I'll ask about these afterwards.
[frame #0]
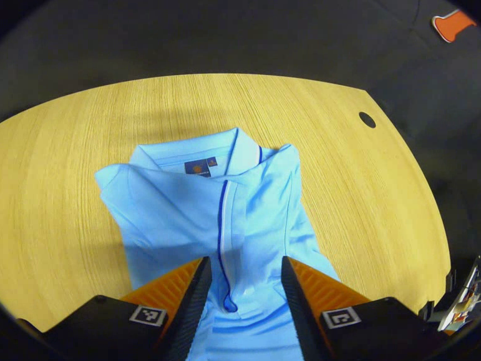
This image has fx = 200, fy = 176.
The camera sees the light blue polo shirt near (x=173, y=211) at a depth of 182 mm.
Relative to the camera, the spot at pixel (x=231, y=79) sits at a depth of 335 mm.
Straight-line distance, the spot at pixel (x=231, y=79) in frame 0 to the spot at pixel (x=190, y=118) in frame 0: 141 mm.
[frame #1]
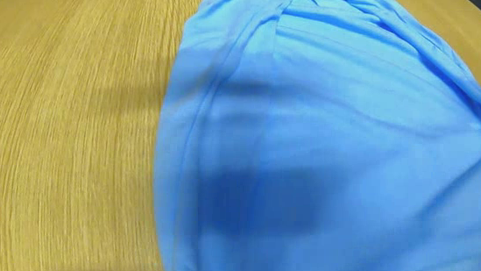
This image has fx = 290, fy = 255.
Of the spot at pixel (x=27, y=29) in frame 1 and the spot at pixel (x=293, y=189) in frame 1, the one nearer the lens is the spot at pixel (x=293, y=189) in frame 1.
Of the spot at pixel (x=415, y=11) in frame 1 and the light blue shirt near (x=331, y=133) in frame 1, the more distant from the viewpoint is the spot at pixel (x=415, y=11) in frame 1.
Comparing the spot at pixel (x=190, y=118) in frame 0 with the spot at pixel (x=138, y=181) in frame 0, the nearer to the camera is the spot at pixel (x=138, y=181) in frame 0.
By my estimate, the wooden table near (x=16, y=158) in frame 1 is 153 mm from the camera.
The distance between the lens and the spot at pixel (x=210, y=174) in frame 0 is 222 mm.
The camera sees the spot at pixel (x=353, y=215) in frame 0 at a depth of 246 mm.
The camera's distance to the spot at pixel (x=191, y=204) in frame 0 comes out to 190 mm.
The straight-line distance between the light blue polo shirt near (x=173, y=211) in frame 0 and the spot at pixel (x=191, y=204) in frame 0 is 20 mm.
